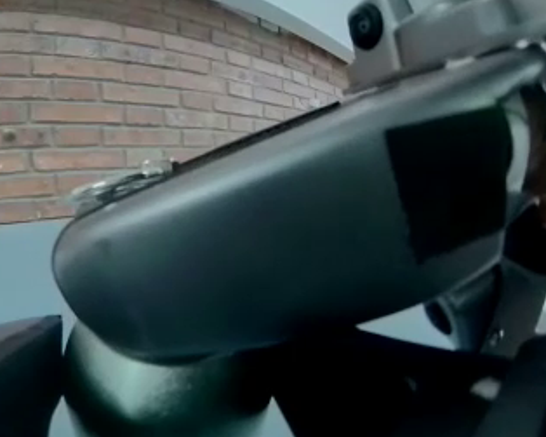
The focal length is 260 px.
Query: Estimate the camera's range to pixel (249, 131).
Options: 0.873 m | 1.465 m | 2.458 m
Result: 0.873 m
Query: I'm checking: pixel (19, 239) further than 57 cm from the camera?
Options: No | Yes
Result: No
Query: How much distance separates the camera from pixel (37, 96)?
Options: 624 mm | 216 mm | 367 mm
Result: 367 mm
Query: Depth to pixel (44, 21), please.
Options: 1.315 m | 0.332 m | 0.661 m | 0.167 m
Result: 0.332 m
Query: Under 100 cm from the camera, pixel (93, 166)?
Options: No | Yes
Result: Yes
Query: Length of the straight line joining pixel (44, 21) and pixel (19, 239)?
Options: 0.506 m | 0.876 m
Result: 0.506 m
